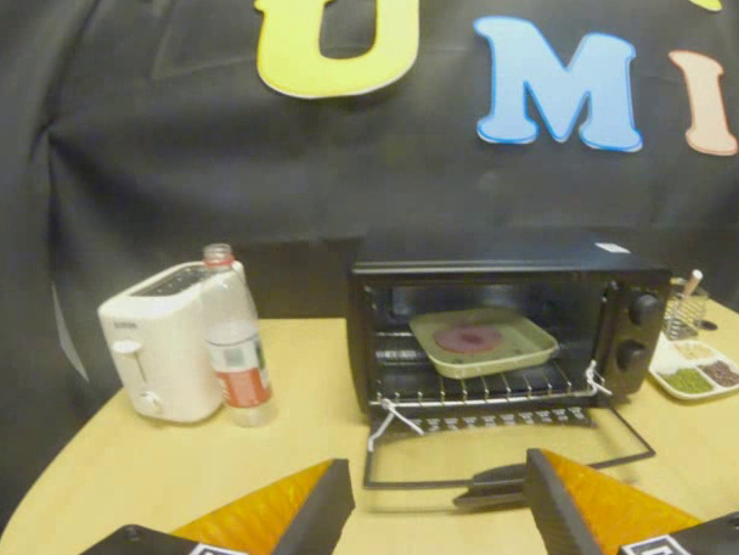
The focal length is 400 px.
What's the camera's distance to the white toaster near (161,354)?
0.412 metres.
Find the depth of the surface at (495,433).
0.380 metres.
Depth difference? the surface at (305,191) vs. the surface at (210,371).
0.237 metres.
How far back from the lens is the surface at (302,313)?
0.783 metres.
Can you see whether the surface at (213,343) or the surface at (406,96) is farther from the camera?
The surface at (406,96).
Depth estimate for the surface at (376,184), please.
0.693 metres.
